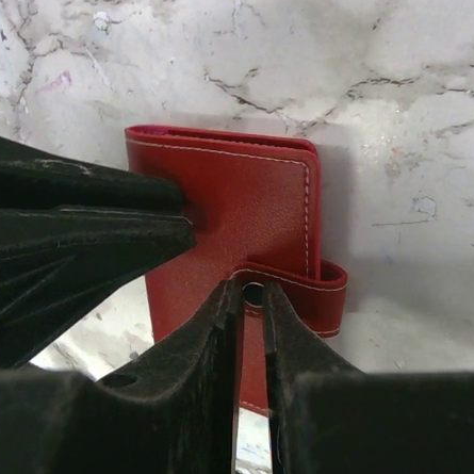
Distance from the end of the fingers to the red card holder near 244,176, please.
3.7 cm
